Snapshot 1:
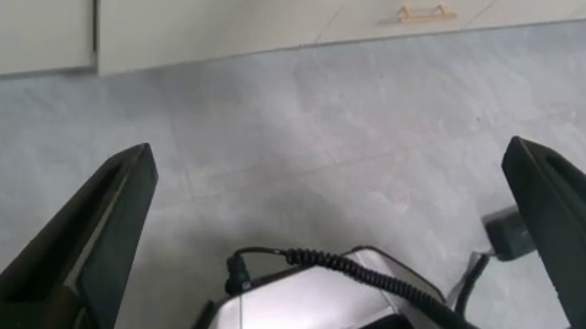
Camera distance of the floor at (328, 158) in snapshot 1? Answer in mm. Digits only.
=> 952
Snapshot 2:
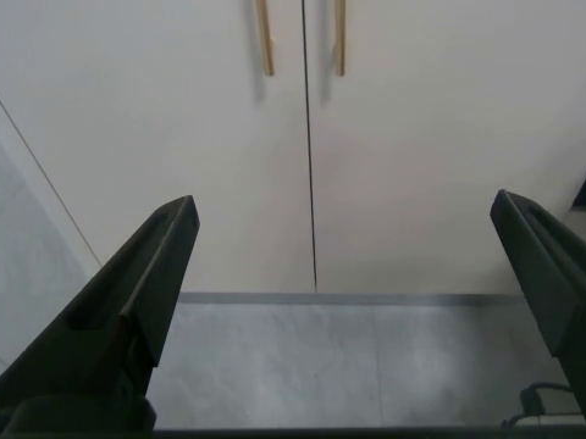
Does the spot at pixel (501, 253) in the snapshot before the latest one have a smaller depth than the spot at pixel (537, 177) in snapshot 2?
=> No.
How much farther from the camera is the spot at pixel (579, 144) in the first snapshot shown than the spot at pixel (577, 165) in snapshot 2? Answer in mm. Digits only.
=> 729
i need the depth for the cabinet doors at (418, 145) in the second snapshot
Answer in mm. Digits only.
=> 511
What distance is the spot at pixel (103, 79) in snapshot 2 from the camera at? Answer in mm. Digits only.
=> 482
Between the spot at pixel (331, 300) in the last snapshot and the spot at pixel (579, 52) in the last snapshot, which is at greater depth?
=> spot at pixel (331, 300) in the last snapshot
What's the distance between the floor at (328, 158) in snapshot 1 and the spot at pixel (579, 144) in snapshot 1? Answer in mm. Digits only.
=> 758
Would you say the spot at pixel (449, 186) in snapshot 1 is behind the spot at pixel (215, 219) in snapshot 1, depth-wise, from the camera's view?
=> Yes.
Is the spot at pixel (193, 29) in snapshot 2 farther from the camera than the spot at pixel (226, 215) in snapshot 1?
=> No.
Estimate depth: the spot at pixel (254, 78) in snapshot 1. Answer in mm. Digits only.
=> 942
